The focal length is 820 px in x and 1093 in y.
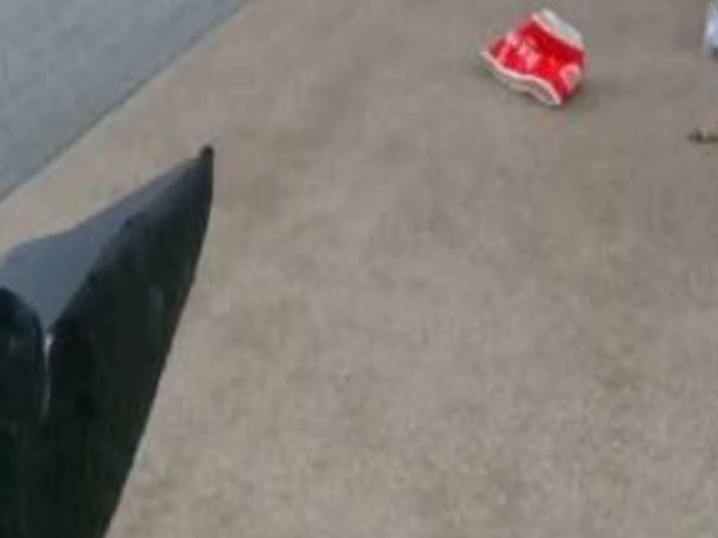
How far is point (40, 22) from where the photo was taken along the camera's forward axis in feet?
4.89

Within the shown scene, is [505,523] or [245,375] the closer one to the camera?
[505,523]

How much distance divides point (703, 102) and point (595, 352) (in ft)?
1.69

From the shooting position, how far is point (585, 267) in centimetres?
87.5

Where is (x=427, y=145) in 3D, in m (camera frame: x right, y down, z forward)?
(0.095, -0.126, 1.089)

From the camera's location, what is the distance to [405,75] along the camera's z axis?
4.103 ft

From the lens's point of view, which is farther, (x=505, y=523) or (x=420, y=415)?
(x=420, y=415)

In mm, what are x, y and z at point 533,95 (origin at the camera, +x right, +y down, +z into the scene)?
(260, -193, 1173)

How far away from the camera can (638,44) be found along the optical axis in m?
1.30

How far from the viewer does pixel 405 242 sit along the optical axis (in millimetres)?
929

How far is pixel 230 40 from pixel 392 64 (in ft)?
0.93

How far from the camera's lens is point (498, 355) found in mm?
784

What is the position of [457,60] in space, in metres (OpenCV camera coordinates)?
(0.160, -0.251, 1.284)

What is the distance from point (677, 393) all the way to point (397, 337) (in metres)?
0.27

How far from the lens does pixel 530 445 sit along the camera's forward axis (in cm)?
69.8

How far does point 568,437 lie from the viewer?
2.308 feet

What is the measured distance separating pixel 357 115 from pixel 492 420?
1.734ft

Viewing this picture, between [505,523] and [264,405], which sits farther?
[264,405]

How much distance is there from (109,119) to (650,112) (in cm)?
77.2

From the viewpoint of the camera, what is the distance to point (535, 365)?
30.26 inches

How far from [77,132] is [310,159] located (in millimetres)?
339
